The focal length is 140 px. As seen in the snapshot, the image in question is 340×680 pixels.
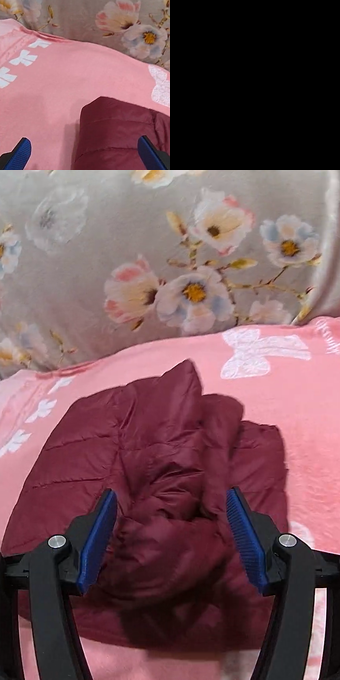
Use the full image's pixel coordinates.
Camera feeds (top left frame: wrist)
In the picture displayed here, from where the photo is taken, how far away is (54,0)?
55.9 cm

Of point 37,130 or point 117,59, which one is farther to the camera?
point 117,59

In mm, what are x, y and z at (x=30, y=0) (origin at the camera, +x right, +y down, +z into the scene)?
(-259, -414, 571)

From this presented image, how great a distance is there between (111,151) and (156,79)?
1.737ft

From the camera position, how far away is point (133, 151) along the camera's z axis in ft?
0.61

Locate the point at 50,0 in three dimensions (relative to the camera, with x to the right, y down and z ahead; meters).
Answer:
(-0.151, -0.388, 0.561)

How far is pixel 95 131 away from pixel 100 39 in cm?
53.3

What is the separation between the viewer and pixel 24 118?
0.33 metres

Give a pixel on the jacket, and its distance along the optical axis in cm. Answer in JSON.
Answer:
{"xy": [118, 155], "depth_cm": 18.1}

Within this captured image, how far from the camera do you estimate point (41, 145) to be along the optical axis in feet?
0.92

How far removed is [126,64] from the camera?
62.2 centimetres

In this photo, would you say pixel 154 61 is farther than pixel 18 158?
Yes

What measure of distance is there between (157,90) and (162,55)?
218 mm

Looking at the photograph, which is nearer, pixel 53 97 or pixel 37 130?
pixel 37 130

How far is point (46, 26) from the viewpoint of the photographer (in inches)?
26.61

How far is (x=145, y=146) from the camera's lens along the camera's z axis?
0.09m

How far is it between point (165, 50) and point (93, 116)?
22.57 inches

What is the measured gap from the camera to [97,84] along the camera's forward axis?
0.50 metres
